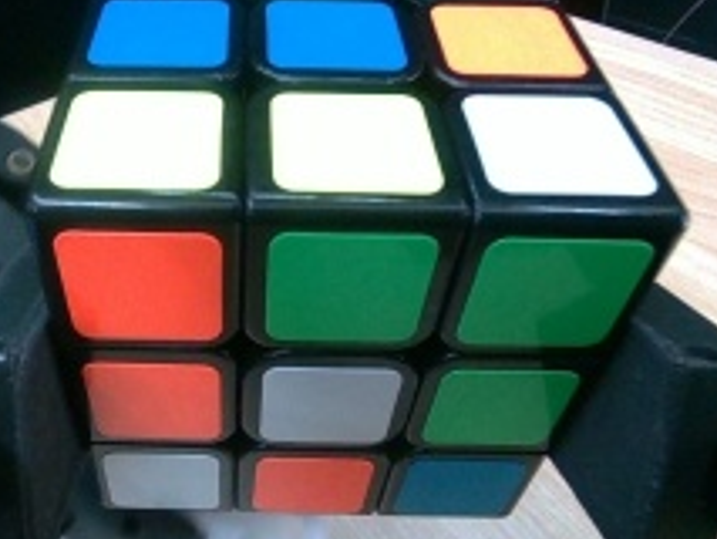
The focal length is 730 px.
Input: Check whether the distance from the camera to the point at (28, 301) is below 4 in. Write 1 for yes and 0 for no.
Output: 1
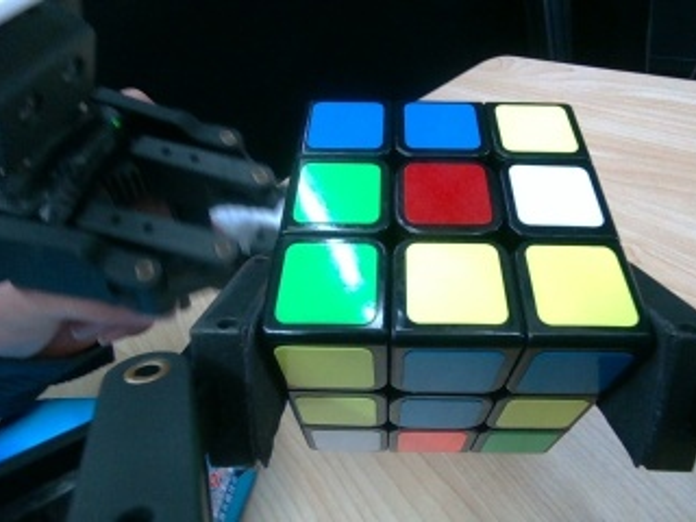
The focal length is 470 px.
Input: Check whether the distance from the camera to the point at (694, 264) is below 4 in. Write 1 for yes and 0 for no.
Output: 0
